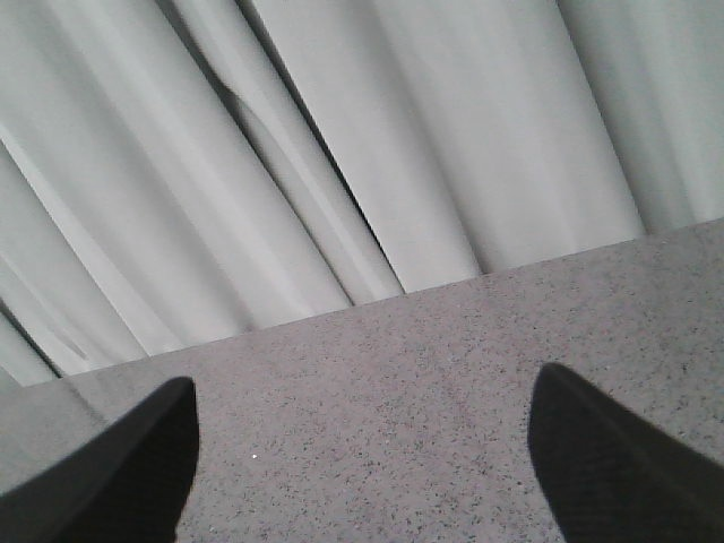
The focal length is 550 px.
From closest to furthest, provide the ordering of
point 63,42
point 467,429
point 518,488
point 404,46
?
1. point 518,488
2. point 467,429
3. point 404,46
4. point 63,42

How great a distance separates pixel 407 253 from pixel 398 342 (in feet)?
0.349

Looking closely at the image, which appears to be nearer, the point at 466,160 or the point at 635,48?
the point at 635,48

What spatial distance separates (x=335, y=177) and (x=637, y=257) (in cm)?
31.4

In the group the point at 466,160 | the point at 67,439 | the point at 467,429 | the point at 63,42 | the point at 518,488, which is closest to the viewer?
the point at 518,488

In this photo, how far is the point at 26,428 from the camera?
2.766 ft

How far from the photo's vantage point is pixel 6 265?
32.74 inches

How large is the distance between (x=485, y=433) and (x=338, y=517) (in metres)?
0.126

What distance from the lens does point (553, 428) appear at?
0.104m

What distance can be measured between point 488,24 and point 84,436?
2.253 feet

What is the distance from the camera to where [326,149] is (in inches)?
23.82

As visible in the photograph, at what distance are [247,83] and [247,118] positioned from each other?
5.1 cm

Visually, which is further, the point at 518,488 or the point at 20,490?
the point at 518,488

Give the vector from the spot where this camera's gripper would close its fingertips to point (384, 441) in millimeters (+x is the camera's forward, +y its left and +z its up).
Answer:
(343, -14, -119)

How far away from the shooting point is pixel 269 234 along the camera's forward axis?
0.673m

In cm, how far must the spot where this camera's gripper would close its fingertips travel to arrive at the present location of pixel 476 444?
32.4

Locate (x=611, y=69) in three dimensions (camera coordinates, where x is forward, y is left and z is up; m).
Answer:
(0.495, -0.217, 0.168)

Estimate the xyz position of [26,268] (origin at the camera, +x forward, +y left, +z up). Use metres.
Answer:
(0.807, 0.490, -0.013)

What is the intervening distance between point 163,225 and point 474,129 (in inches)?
16.44

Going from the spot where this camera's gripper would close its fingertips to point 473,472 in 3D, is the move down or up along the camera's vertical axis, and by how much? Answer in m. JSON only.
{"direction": "down", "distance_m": 0.118}

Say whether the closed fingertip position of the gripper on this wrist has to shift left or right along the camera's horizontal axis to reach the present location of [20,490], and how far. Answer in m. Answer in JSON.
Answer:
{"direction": "left", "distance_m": 0.047}

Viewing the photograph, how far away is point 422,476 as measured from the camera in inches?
16.16

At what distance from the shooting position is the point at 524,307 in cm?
53.0

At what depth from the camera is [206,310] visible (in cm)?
77.4

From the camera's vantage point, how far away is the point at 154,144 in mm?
688

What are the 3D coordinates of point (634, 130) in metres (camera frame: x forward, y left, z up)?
(0.516, -0.247, 0.119)

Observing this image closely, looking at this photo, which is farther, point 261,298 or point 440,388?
point 261,298
